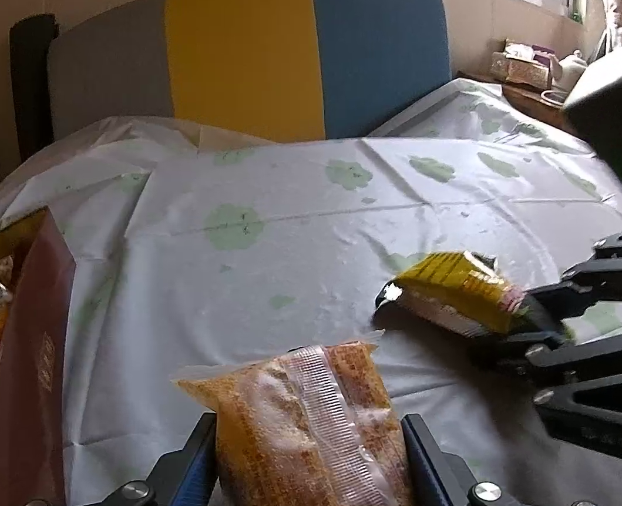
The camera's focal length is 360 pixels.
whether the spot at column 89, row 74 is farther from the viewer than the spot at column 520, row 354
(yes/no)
yes
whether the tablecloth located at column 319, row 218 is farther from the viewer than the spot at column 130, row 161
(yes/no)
no
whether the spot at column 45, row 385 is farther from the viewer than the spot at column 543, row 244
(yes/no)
no
